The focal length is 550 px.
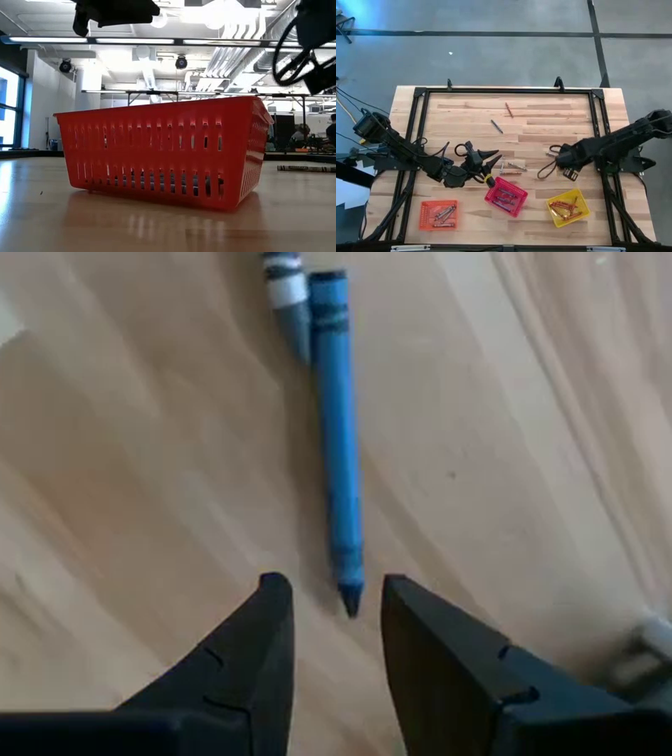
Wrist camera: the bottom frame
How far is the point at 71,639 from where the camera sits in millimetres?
146

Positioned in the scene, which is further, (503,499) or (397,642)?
(503,499)

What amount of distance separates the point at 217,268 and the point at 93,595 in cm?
9.0

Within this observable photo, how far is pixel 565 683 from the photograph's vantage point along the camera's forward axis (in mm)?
67

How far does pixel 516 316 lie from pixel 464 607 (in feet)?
0.281

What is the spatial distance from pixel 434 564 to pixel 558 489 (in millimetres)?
42

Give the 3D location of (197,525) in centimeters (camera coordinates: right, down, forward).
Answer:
(-3.7, 0.6, 14.3)

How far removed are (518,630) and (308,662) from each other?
6.9 centimetres

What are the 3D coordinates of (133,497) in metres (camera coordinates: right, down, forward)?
(-0.052, -0.002, 0.136)

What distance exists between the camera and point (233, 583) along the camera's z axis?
0.151m

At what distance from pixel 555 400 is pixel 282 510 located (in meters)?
0.081

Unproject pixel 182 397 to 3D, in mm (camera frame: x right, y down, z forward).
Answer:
(-38, -26, 130)

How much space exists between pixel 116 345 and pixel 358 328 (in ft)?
0.190

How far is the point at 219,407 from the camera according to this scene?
0.133 meters

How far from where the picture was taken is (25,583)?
0.450 feet

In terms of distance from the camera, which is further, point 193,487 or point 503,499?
point 503,499

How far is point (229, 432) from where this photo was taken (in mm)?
136

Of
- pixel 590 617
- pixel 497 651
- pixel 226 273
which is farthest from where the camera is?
pixel 590 617

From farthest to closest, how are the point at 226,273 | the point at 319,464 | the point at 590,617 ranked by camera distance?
the point at 590,617 → the point at 319,464 → the point at 226,273

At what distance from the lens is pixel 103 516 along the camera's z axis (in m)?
0.136

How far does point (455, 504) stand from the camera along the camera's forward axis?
159mm

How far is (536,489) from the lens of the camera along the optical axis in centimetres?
16.4

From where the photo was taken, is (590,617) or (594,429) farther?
(590,617)
